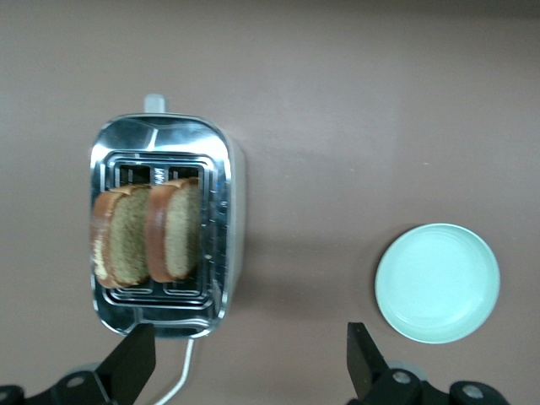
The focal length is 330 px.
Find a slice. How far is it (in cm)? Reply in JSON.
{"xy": [116, 227], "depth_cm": 31.9}
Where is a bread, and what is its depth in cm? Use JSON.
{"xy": [173, 214], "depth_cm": 32.3}
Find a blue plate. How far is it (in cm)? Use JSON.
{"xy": [437, 280], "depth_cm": 53.8}
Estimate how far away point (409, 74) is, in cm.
51.5
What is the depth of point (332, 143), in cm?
52.5
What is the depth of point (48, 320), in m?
0.547
